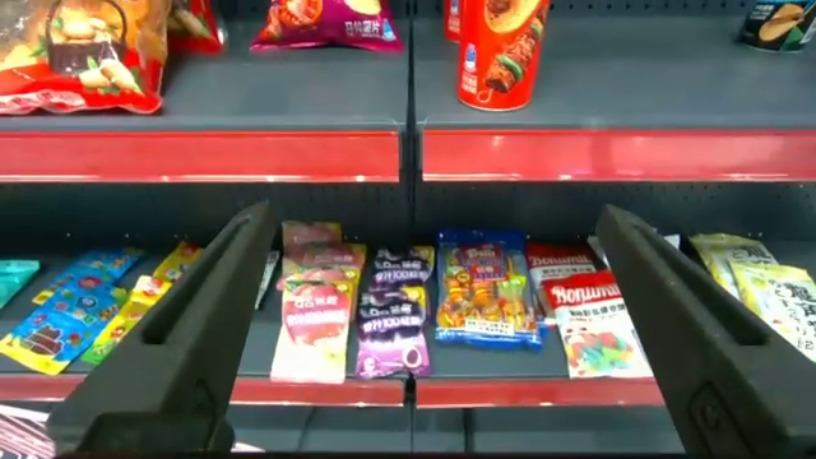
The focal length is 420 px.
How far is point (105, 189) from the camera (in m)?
0.716
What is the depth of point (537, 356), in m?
0.628
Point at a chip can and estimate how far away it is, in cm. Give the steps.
Position in the image: (502, 23)
Opposite edges: (460, 51), (538, 56)
Size in the image = sqrt((538 - 460)**2 + (56 - 51)**2) = 78 px
Physical size ~ 6.1 cm
Distance from the camera = focal length * physical size / size in the image = 420 * 6.1 / 78 = 32.8 cm
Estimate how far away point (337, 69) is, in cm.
41.8
